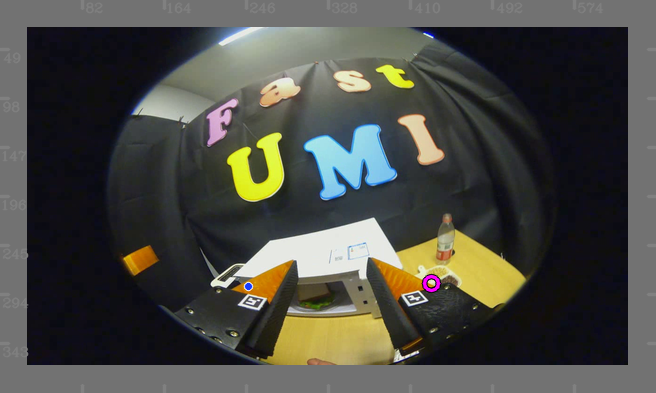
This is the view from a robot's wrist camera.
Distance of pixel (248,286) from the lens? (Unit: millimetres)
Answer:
88 millimeters
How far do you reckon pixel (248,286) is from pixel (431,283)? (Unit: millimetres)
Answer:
513 millimeters
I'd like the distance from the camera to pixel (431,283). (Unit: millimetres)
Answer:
325 millimeters
